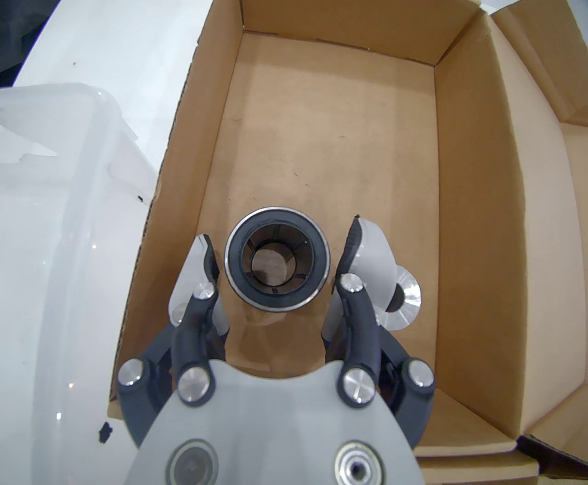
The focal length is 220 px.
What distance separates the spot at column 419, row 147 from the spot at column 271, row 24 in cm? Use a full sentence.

The distance from the spot at column 419, row 147 to the spot at column 271, row 24 is 18.6 cm.

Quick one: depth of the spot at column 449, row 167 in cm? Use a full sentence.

The depth of the spot at column 449, row 167 is 18.5 cm.

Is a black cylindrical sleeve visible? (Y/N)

Y.

